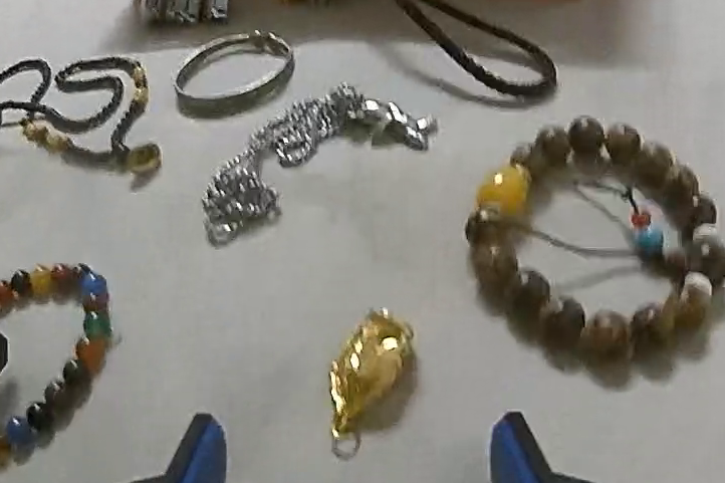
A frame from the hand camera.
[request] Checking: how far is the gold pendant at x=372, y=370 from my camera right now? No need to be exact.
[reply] That's 5 in.
